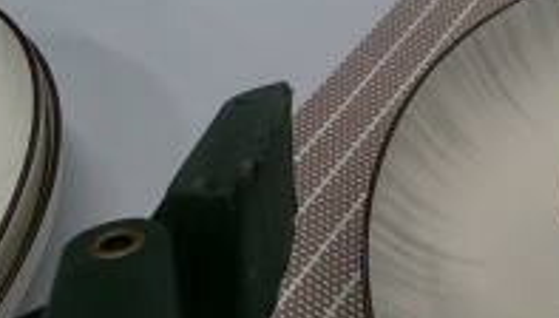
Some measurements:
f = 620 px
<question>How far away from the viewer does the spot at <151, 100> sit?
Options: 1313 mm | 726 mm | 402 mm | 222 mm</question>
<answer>222 mm</answer>
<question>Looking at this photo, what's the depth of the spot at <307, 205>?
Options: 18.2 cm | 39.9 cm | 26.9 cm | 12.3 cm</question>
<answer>18.2 cm</answer>
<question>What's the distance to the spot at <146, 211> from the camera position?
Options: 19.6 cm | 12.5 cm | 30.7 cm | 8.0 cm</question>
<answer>19.6 cm</answer>
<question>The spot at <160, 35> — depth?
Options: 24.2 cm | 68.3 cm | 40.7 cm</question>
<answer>24.2 cm</answer>
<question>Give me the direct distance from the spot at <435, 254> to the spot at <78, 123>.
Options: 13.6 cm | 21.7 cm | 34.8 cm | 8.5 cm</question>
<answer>13.6 cm</answer>
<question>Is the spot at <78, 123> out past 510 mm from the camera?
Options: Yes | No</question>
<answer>No</answer>
